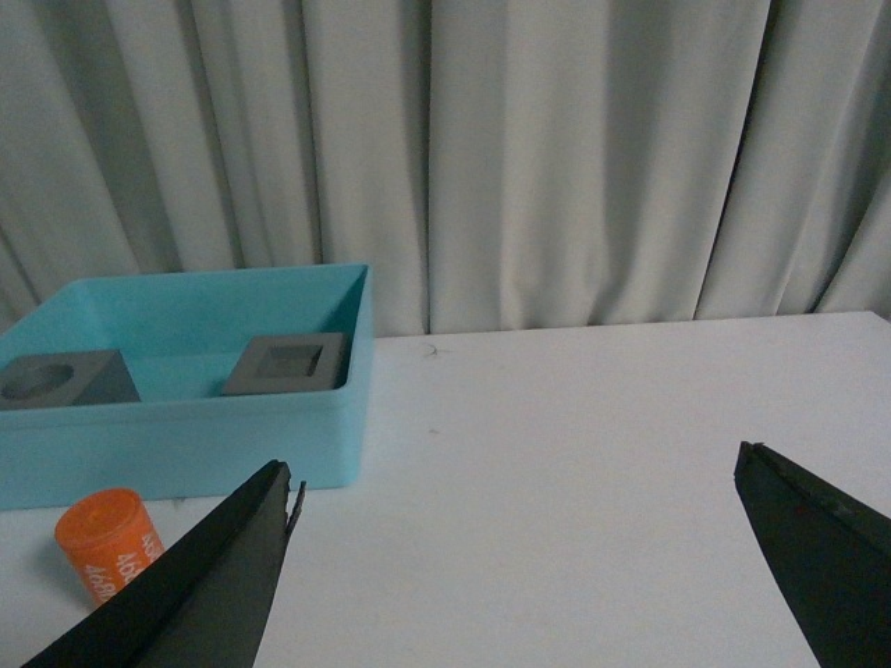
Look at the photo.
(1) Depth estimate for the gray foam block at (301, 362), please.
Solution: 18.9 inches
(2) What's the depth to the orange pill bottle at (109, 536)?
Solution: 12.4 inches
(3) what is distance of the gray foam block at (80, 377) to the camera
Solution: 17.8 inches
